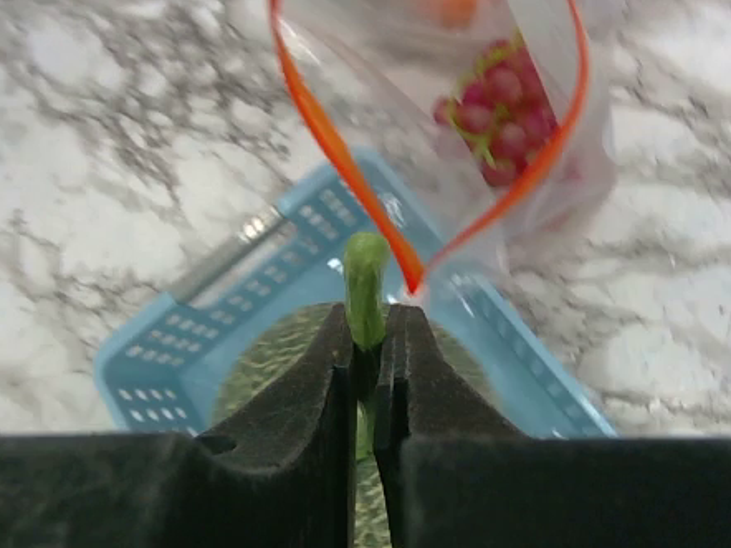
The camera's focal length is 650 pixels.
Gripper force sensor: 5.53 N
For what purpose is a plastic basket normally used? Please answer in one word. Storage
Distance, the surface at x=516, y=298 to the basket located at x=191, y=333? about 209 millimetres
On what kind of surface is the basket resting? The basket is resting on a white marble-patterned surface with grey veining.
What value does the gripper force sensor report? 5.53 N
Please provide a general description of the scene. A dark gripper holds a slender green object above a light blue plastic basket with a round, mottled green item in it. Beside the basket is a translucent bag with an orange-red edge, containing red grapes. The items are on a white surface with grey marble-like veining.
